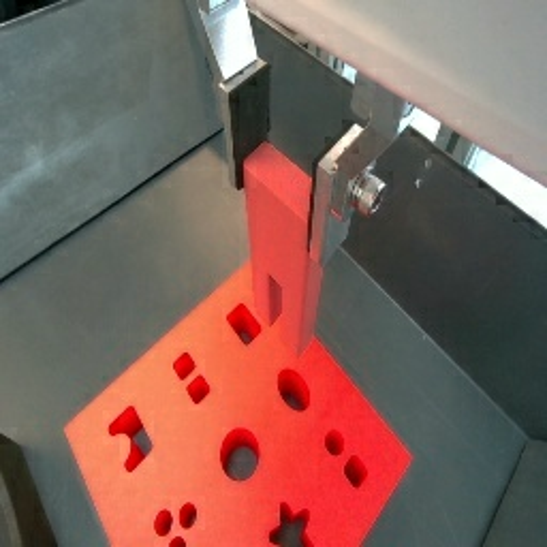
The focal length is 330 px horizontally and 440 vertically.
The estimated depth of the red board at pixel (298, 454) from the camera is 30.3 cm.
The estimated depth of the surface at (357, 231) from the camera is 43.2 cm.
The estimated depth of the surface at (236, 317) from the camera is 37.6 cm.
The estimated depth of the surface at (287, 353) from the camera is 34.6 cm.
